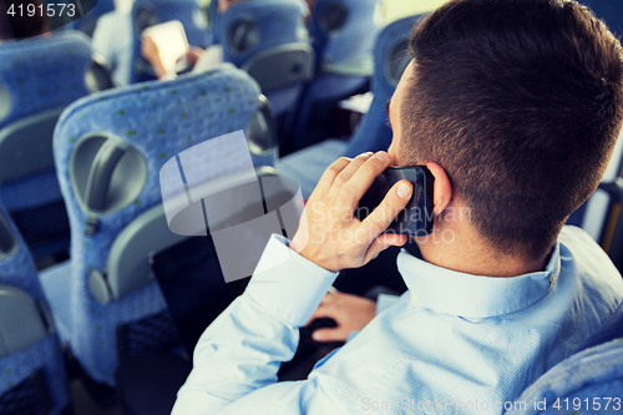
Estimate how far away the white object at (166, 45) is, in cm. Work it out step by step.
Edge pixels: (147, 27), (174, 71)
Physical span ~ 21.7 cm
Span in the image = sqrt((174 - 147)**2 + (71 - 27)**2) = 52 px
Focal length ~ 410 px
Distance from the camera = focal length * physical span / span in the image = 410 * 21.7 / 52 = 171.1 cm
